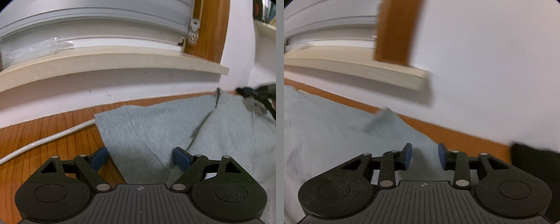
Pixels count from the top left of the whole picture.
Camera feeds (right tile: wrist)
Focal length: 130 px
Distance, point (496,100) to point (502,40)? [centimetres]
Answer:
11.5 cm.
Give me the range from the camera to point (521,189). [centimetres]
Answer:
4.3 cm.
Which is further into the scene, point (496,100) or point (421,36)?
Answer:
Point (496,100).
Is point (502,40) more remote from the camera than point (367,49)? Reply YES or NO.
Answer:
NO.
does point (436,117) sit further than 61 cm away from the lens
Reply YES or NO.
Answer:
NO.
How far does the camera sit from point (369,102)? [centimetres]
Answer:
27.1 cm.
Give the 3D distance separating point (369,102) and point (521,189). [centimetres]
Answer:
29.6 cm.
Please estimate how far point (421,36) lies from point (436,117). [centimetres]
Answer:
16.2 cm.
